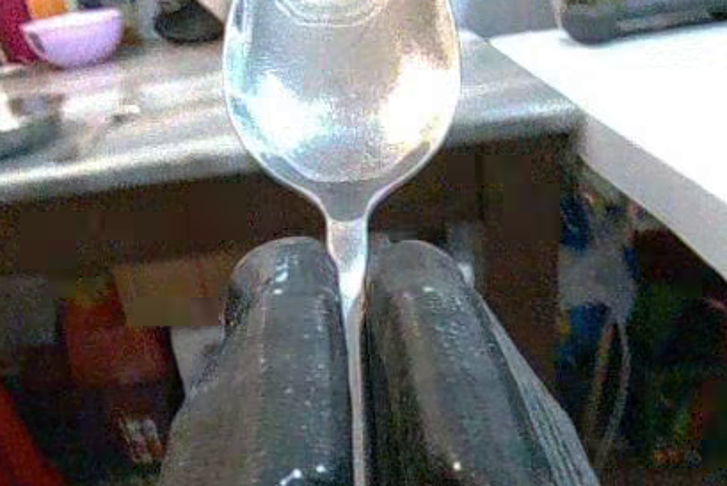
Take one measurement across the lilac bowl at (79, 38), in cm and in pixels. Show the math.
Physical size ≈ 12.3 cm
Edges: (32, 48), (121, 30)
Apparent size = √((121 - 32)² + (48 - 30)²) = 91 px
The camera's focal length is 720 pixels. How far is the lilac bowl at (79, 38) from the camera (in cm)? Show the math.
Distance = focal length × physical size / apparent size = 720 × 12.3 / 91 = 97.3 cm
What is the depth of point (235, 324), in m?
0.086
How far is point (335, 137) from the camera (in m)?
0.114
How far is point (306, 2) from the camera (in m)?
0.118
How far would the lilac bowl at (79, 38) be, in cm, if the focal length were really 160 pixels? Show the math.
Distance = focal length × physical size / apparent size = 160 × 12.3 / 91 = 21.6 cm
